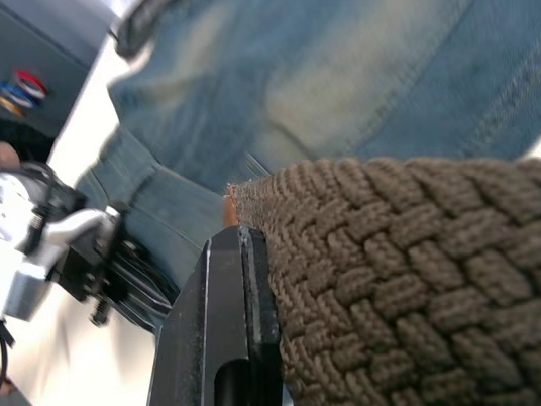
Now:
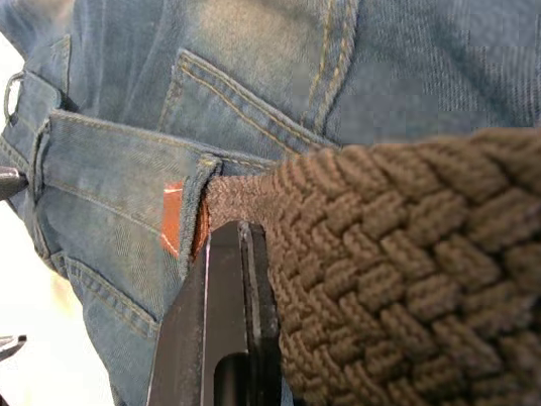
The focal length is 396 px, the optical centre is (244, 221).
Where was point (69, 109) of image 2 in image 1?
[161, 171]
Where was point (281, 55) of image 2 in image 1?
hidden
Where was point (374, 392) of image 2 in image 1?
on the gripper
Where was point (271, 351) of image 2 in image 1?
on the gripper
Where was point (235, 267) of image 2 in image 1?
on the gripper
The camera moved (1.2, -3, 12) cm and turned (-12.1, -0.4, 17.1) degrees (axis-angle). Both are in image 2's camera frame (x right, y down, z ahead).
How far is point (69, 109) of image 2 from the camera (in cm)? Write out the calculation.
Same point in image 1: (161, 171)
Lens distortion: small
Without the rotation = (161, 171) rotated by (12.1, 0.4, -17.1) degrees = (136, 112)
Disparity in x = 136 − 69 = 67 px
Pixels from centre = 136 − 244 = -108 px
Depth = (focal length × move right − pixels from centre × move ahead) ÷ disparity = (396 × 1.2 − (-108) × 12) ÷ 67 = (475.2 − (-1296)) ÷ 67 = 1771.2 ÷ 67 = 26.4 cm
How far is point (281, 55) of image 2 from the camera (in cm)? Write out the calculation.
Same point in image 1: hidden, so can't triangulate
Estimated depth ≈ 15.2 cm
